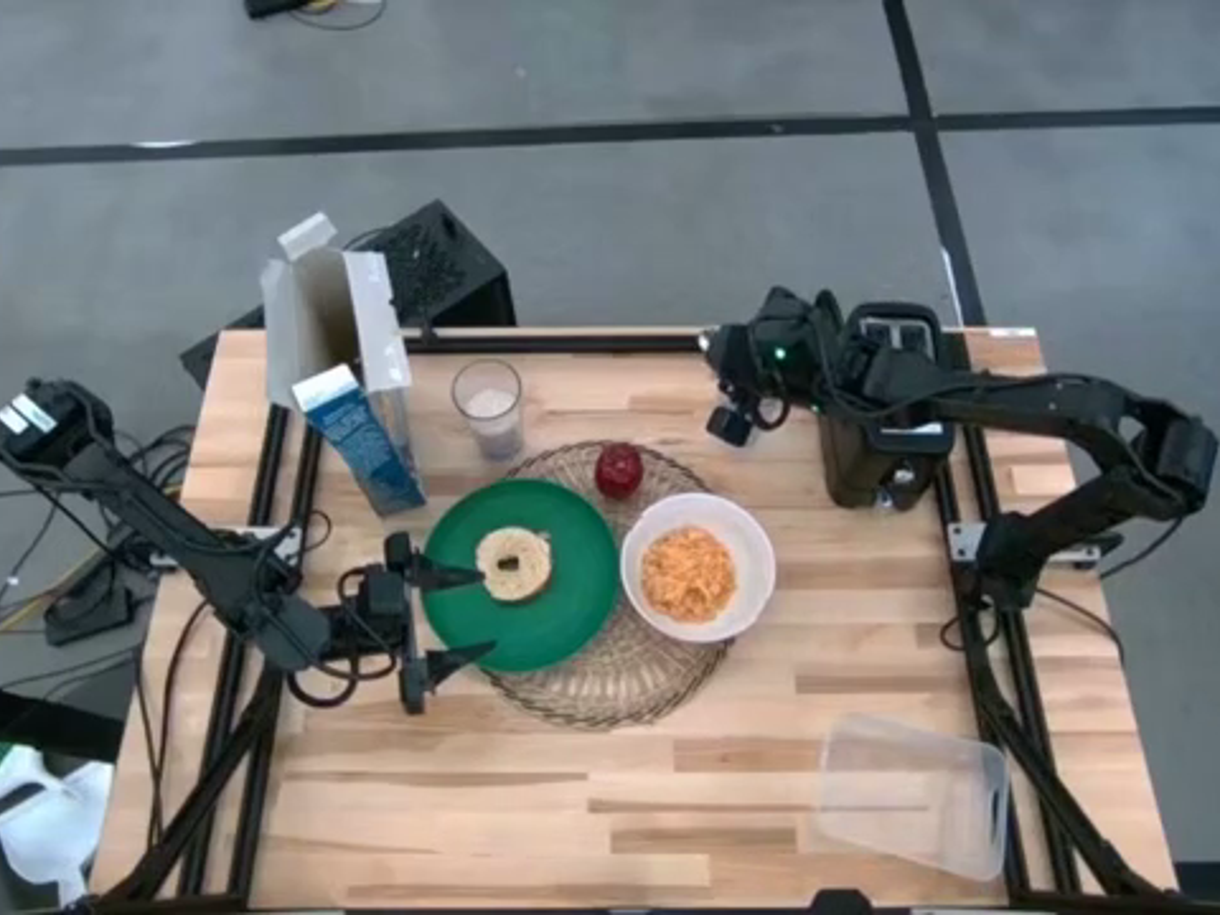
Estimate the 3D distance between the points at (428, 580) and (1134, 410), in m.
0.692
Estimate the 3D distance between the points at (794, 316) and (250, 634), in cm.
59.9
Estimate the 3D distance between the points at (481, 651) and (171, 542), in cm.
31.1
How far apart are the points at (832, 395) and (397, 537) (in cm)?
46.8
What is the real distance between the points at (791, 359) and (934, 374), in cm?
13.2
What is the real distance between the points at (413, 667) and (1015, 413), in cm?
60.1
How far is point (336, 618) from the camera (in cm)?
80.0
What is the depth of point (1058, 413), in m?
0.685
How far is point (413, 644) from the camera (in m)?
0.821
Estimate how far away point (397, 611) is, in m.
0.762
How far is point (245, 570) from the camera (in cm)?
78.6
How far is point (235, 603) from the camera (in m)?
0.781
